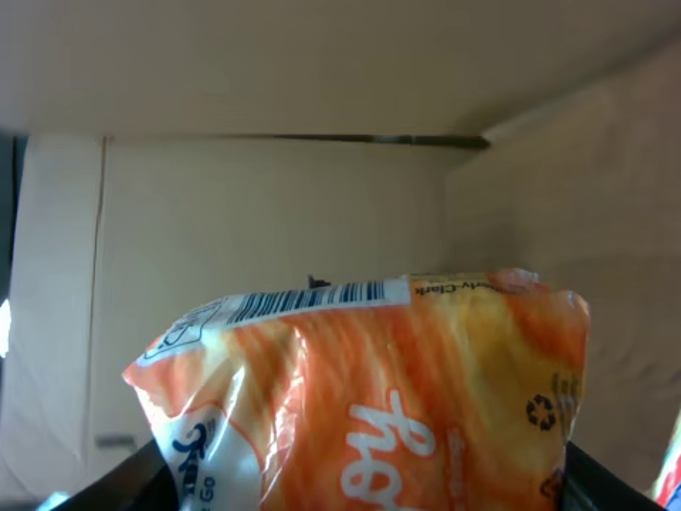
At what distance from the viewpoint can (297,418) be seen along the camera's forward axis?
0.224ft

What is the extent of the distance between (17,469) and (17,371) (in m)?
0.18

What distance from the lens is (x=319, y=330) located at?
69mm

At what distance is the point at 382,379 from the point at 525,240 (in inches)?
21.61

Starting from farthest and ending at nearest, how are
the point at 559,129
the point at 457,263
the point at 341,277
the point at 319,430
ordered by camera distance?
the point at 341,277, the point at 457,263, the point at 559,129, the point at 319,430

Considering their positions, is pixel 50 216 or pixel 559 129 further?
pixel 50 216

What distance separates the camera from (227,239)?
2.955 feet

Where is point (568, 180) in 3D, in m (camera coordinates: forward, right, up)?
(0.469, 0.238, 0.078)

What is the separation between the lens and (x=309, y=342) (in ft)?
0.23

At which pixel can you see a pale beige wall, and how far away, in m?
(267, 213), 0.910 m

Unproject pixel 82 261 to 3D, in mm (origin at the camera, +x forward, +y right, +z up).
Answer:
(878, -481, -12)

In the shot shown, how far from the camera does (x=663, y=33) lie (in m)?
0.34

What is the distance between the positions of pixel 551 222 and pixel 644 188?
0.473 feet

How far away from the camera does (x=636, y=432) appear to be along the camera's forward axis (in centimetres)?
38.3

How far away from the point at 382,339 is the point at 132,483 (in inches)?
1.51

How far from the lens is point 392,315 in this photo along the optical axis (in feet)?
0.23

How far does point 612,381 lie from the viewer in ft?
1.36

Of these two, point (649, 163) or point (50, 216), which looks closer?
point (649, 163)
